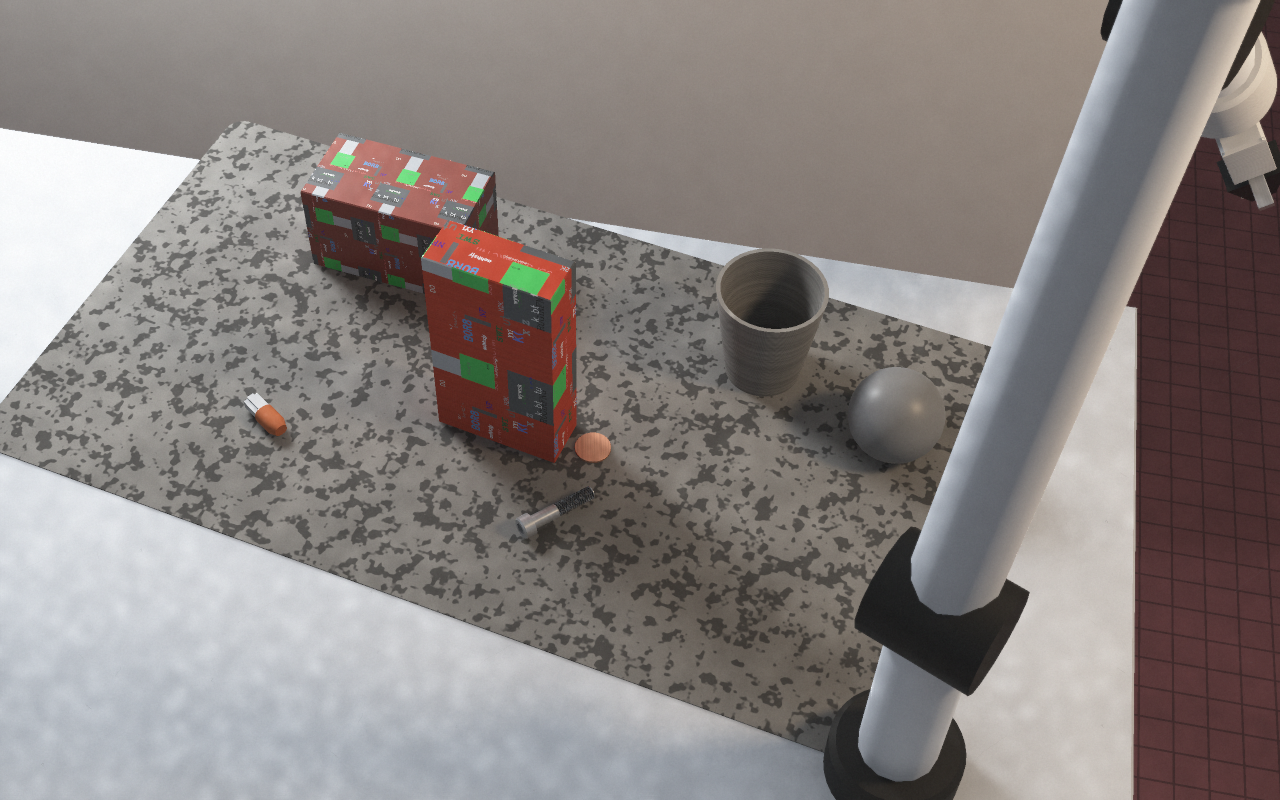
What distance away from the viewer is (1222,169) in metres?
1.02

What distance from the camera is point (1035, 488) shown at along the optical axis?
780 millimetres

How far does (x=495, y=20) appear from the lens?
5.246ft

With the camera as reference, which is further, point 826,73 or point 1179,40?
point 826,73

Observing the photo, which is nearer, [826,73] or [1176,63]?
[1176,63]

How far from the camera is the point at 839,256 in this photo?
69.14 inches

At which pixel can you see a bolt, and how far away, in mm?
[552, 512], 1112 mm

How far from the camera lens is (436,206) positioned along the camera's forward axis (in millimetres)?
1196

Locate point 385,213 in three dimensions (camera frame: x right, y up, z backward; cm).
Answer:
(-18.3, 13.4, -119.1)

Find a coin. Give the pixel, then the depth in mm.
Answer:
[592, 447], 1159 mm

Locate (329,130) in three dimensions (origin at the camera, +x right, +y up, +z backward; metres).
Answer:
(-0.329, 0.285, -1.757)

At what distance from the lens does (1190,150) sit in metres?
0.66

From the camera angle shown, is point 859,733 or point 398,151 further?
point 398,151

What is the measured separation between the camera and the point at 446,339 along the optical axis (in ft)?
3.59

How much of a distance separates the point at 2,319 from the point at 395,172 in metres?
0.31

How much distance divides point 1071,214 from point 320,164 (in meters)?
0.68

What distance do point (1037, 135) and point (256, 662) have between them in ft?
3.01

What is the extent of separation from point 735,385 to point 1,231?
22.78 inches

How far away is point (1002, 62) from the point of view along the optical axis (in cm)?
152.3
